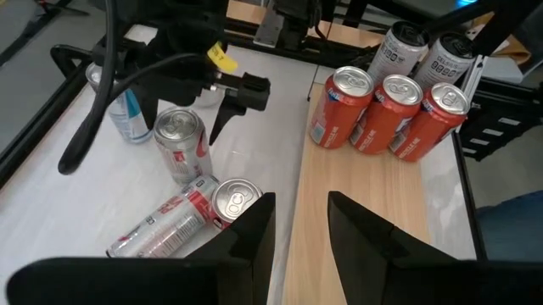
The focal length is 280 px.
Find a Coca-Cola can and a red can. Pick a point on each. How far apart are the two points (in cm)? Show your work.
Coca-Cola can: at (168, 227), depth ~ 34.4 cm
Red can: at (345, 97), depth ~ 34.6 cm
Gap in the image plane ~ 27.7 cm
Depth gap = 34.6 - 34.4 = 0.2 cm
Straight-line distance = sqrt(gap in the image plane**2 + depth gap**2) = sqrt(27.7**2 + 0.2**2) = 27.7 cm
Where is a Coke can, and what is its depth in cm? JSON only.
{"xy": [439, 117], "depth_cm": 35.8}
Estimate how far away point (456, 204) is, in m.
0.475
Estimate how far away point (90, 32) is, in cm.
182.5
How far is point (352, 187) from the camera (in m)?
0.417
